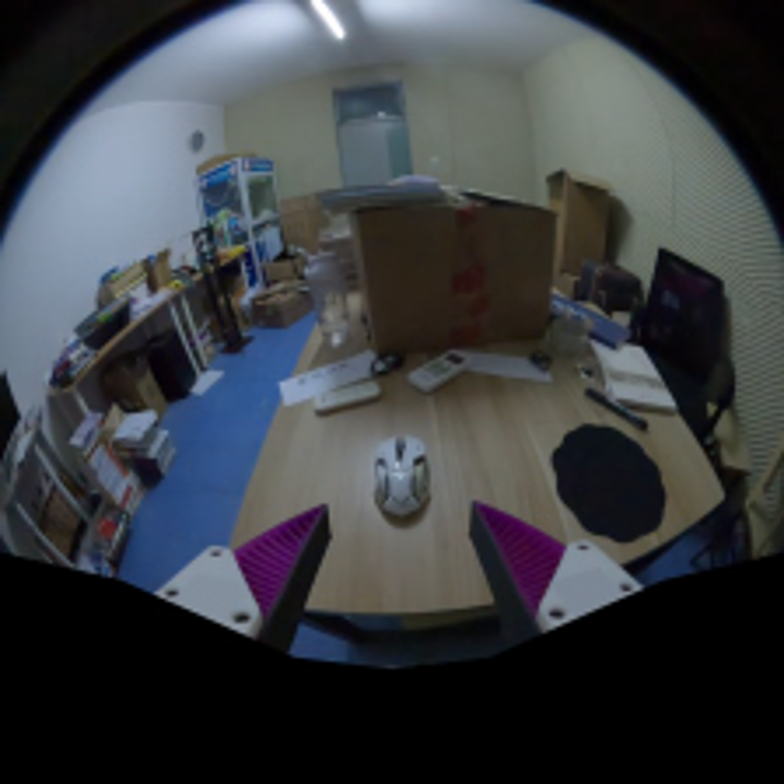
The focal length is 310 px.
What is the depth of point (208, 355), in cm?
234.8
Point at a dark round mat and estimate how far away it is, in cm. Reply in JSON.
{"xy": [614, 477], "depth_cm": 34.3}
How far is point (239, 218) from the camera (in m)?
2.671
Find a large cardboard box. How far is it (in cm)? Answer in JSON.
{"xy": [453, 271], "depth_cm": 55.2}
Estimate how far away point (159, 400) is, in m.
1.740
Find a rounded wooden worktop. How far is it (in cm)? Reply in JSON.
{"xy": [491, 449], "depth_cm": 42.5}
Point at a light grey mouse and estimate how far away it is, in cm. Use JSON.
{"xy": [404, 474], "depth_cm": 35.8}
